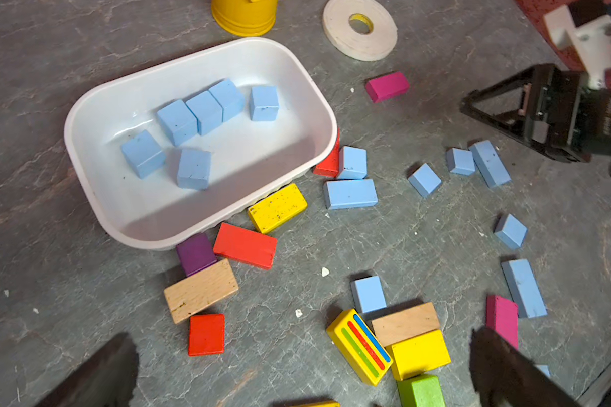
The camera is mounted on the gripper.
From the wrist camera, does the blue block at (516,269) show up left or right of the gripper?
The blue block at (516,269)? right.
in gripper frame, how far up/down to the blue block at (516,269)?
Go 21.1cm down.
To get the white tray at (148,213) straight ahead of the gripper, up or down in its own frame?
It's down.
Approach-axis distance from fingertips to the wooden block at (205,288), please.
Looks like 15.8cm.
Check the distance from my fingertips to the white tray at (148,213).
Something like 29.6cm.
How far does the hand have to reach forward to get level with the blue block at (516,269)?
About 24.3cm, forward only.
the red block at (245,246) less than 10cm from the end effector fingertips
nope
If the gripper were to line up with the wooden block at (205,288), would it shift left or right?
That's left.
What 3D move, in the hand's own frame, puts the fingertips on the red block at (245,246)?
The gripper should go 5.8cm left, 14.4cm down and 20.4cm forward.
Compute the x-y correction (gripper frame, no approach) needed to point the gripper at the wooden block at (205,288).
Go 8.8cm left and 14.9cm down.
